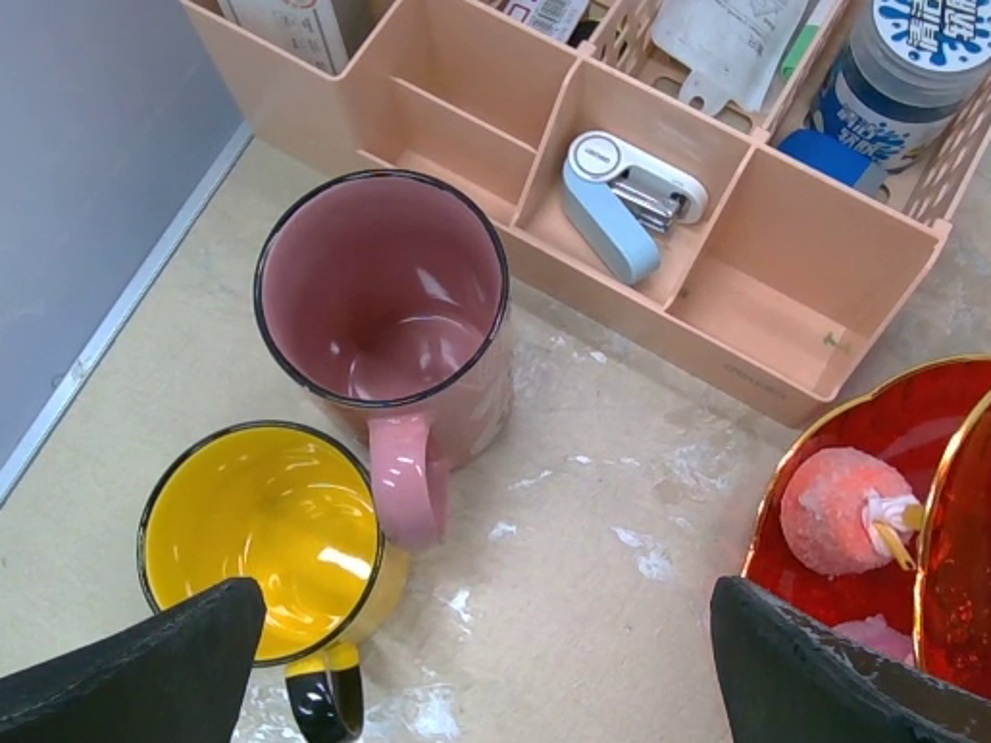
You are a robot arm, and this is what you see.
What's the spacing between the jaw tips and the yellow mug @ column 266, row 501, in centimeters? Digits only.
21
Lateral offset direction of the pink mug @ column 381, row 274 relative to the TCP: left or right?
left
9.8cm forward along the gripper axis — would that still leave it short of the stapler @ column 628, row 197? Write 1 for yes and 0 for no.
1
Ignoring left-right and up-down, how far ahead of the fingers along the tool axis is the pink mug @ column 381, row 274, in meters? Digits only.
0.19
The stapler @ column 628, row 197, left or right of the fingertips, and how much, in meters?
0.06 right
